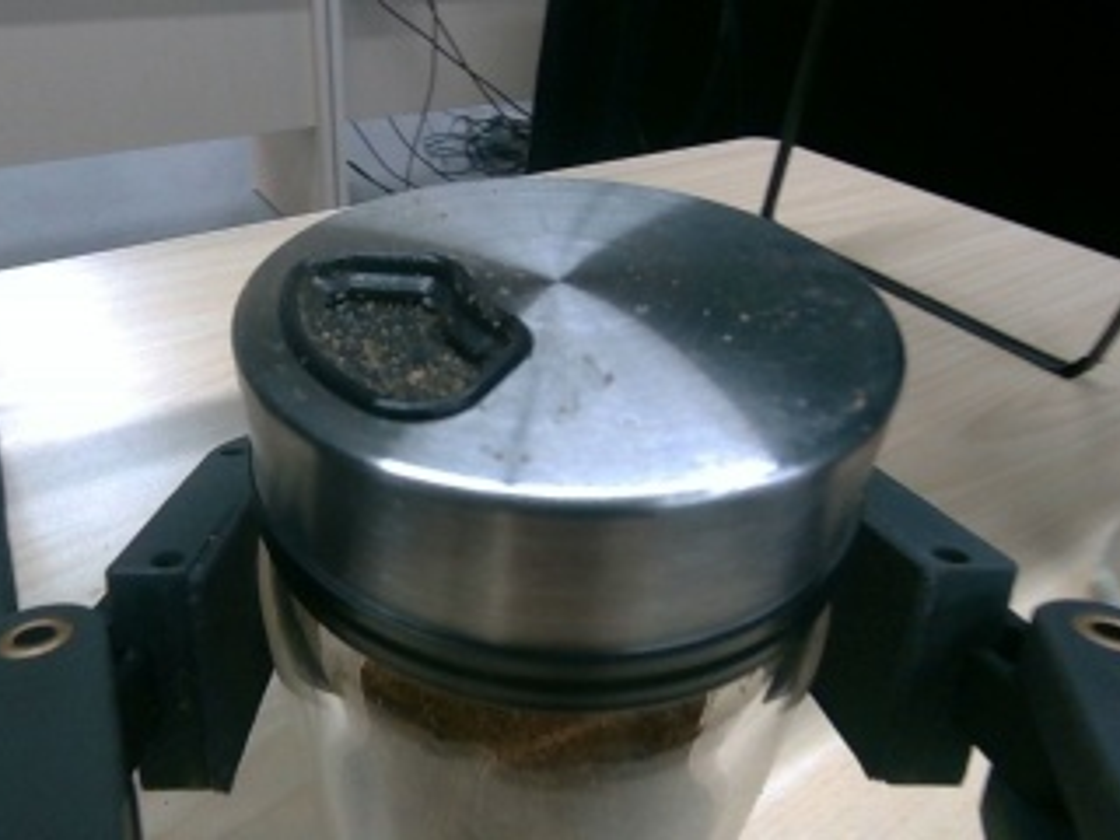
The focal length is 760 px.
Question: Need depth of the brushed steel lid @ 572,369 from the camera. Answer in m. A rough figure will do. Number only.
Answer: 0.07

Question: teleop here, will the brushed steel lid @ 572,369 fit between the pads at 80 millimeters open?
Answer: Yes.

